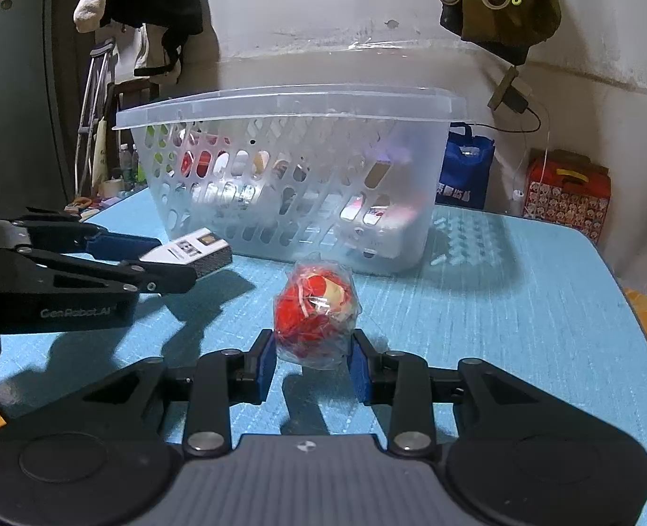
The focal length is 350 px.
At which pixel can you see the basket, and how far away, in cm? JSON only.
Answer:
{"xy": [288, 104], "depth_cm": 19.1}

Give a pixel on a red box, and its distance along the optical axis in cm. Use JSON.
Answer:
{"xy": [566, 194], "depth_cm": 78.1}

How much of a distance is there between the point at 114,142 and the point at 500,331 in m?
1.676

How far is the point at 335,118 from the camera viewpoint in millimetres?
194

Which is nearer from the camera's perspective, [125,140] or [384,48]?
[384,48]

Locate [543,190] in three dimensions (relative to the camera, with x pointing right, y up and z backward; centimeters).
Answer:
(60.2, 19.1, -80.9)

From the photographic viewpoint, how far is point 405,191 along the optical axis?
217 millimetres

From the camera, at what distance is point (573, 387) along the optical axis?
0.504ft

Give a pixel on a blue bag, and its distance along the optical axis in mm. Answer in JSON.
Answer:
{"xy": [465, 170], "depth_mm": 789}

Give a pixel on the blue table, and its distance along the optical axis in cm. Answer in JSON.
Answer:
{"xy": [528, 317], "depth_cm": 20.9}

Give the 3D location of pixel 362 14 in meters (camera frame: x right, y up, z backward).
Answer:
(0.119, 0.716, -0.830)

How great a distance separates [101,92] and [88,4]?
77.0 centimetres

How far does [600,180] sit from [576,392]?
90.5 centimetres

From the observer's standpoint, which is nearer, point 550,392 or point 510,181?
point 550,392

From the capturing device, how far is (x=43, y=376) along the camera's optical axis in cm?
15.8

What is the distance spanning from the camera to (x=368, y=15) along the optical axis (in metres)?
0.826

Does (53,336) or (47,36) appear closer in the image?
(53,336)

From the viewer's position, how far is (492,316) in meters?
0.213

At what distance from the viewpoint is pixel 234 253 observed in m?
0.286

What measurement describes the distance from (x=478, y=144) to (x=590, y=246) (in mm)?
616

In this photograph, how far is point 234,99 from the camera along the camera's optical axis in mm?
199
